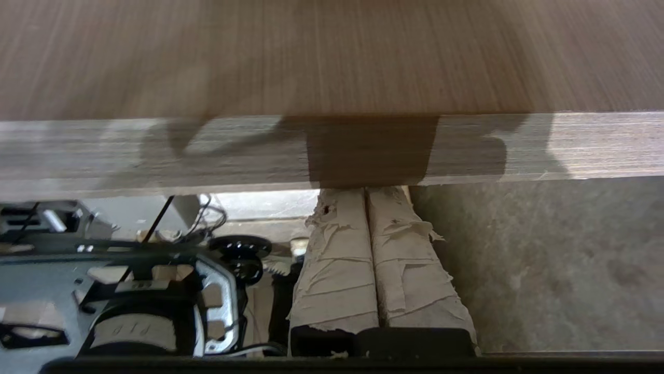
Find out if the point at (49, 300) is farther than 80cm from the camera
No.
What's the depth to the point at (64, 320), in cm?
I'd estimate 32.0cm.
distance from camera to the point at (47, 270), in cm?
I'd say 30.1cm.
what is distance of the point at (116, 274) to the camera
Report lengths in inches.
12.5in from the camera.
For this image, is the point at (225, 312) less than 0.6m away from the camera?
Yes.
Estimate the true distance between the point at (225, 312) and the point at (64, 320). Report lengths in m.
Best guess: 0.151m.
